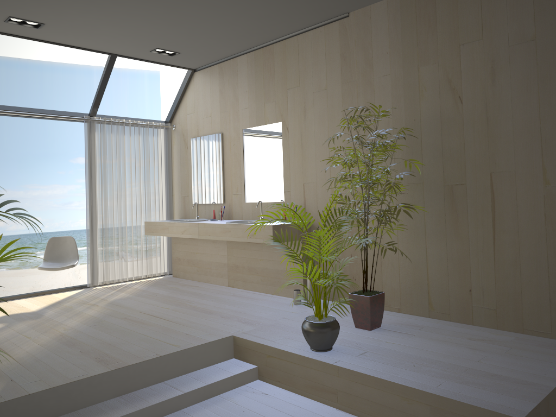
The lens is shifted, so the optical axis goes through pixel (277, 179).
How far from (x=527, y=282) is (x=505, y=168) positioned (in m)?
0.83

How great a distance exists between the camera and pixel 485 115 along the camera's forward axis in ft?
11.9

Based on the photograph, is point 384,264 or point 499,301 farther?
point 384,264

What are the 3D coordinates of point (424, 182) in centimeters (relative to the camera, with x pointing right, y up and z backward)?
(122, -3, -399)

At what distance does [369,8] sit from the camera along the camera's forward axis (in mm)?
4384

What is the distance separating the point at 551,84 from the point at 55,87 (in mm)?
15036

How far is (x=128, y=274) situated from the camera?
618 cm

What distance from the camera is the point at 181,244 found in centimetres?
634

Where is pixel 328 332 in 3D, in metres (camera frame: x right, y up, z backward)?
(0.33, -0.99, -3.13)

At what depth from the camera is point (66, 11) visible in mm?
4279

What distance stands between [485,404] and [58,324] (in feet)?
11.3

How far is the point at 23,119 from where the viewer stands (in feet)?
48.2

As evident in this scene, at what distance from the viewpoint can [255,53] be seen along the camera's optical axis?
5499mm

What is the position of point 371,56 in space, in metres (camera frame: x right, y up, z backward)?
(0.85, 1.12, -4.37)

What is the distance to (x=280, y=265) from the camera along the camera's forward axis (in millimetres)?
5019

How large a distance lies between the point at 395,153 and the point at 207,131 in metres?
3.01

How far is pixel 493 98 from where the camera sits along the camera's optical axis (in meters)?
3.59

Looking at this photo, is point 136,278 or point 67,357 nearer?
point 67,357

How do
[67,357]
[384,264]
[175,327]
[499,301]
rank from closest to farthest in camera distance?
[67,357] → [499,301] → [175,327] → [384,264]

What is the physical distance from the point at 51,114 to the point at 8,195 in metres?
10.3

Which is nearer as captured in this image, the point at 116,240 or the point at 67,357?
the point at 67,357

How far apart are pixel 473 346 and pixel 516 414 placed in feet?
3.28

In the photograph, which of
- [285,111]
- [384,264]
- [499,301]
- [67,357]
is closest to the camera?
[67,357]
